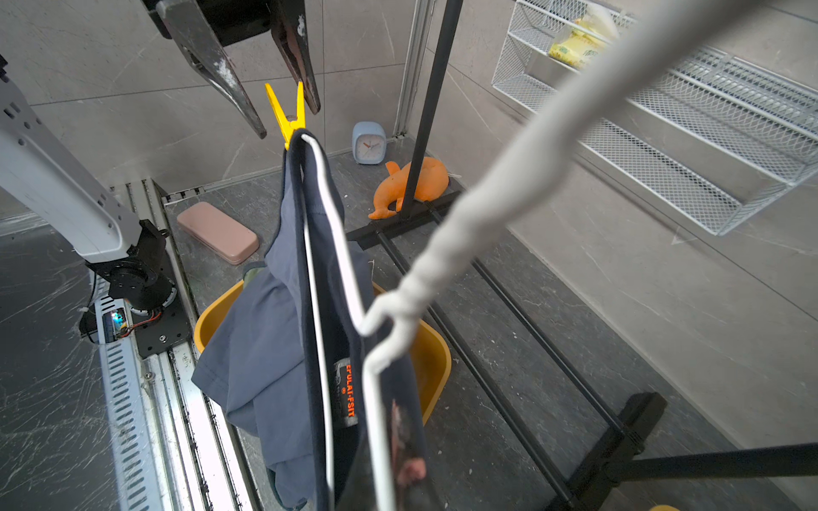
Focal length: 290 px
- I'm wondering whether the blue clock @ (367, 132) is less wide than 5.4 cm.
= No.
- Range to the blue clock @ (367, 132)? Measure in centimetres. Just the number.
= 75
